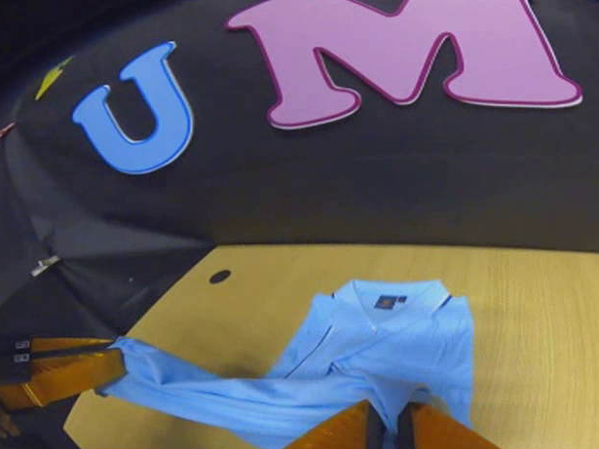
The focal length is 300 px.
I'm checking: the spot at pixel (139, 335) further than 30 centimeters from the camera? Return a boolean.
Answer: true
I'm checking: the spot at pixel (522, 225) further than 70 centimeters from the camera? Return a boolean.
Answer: false
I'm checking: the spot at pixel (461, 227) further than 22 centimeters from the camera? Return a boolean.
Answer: true
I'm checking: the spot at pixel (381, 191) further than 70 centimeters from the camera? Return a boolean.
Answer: false
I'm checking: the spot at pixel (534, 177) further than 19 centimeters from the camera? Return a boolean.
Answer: true
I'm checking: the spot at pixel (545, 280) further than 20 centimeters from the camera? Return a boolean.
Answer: true
